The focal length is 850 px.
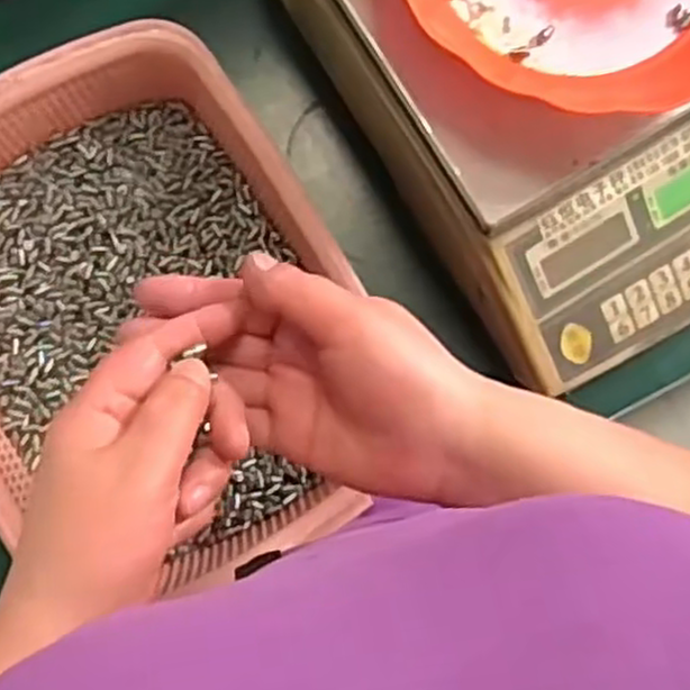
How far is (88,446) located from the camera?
29.9cm

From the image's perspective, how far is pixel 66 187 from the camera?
48.8 cm

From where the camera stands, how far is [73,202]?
1.594 feet

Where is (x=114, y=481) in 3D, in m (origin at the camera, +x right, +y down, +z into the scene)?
(-0.079, 0.045, 0.293)

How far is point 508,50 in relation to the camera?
0.419 meters

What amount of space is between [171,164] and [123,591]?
11.04 inches

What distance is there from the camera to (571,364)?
47.8 centimetres

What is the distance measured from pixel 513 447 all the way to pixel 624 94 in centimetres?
18.2

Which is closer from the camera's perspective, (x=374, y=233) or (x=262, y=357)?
(x=262, y=357)

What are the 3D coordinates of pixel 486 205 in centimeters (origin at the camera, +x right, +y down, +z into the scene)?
(6.9, -7.0, 42.0)

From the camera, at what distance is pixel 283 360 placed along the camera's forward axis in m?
0.358

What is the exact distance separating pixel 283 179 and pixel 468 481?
209 millimetres

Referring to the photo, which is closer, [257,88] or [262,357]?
[262,357]

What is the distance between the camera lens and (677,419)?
49.12 inches

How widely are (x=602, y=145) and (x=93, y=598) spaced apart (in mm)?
310

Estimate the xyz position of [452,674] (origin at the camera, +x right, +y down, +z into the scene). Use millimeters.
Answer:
(24, 75, 207)

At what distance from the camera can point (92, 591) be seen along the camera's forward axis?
0.287m

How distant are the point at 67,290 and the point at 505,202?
0.826 feet

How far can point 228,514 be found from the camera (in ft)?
1.589

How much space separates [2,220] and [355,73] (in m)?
0.222
